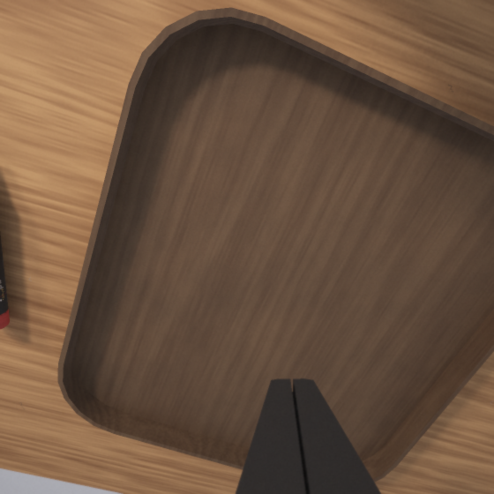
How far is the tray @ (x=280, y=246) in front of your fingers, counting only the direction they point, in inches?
The tray @ (x=280, y=246) is 5.5 in ahead.
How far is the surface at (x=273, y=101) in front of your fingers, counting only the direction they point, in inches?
The surface at (x=273, y=101) is 5.4 in ahead.
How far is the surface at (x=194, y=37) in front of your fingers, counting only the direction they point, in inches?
The surface at (x=194, y=37) is 5.4 in ahead.
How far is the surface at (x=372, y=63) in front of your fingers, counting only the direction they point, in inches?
The surface at (x=372, y=63) is 5.6 in ahead.
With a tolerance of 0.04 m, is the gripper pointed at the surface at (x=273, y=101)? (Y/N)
N
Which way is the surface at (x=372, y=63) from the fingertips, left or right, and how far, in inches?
From here, 2.1 in right.
